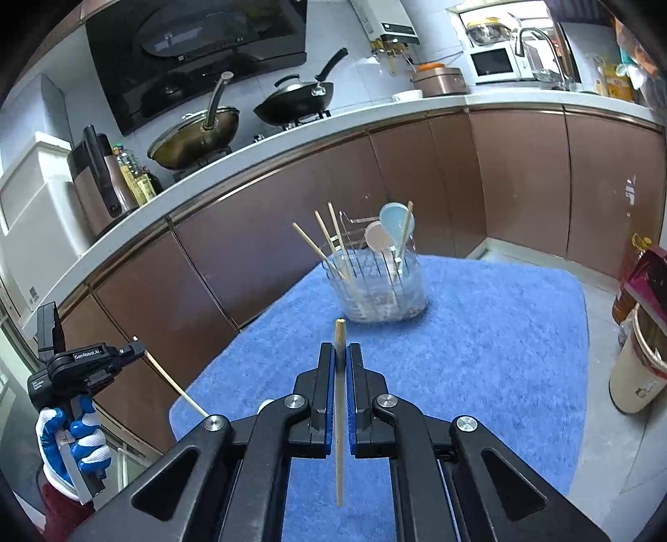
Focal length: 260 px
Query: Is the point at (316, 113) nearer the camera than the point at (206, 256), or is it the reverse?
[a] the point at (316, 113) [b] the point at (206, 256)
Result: b
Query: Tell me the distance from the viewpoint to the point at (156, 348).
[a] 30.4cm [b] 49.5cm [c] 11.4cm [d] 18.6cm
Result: b
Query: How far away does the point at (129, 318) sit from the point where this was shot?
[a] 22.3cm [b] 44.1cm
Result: b
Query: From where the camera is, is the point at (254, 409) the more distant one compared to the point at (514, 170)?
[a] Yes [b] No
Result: b
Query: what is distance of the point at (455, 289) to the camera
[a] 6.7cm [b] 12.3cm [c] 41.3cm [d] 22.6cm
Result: c
